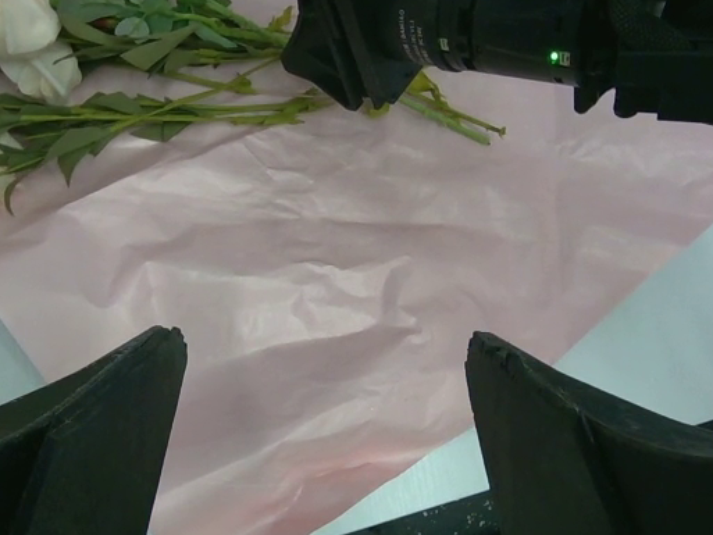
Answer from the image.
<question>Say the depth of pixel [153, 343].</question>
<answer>Approximately 0.12 m.</answer>
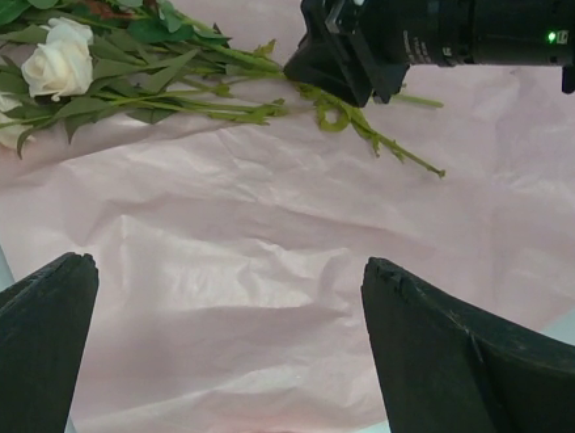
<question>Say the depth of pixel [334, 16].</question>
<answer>Approximately 0.30 m.</answer>
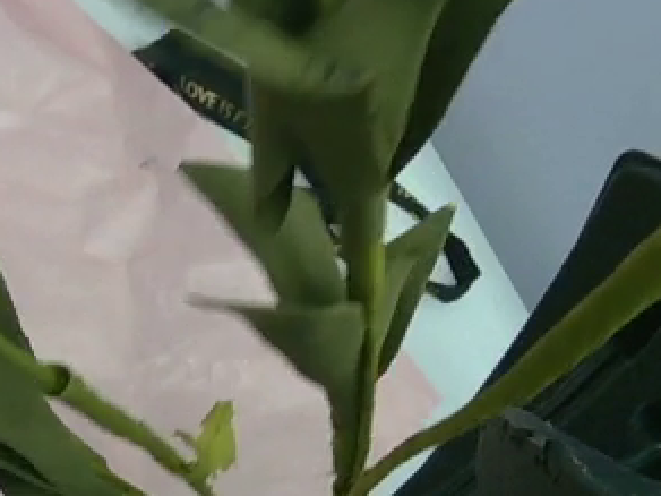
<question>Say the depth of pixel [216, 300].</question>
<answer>Approximately 0.46 m.</answer>
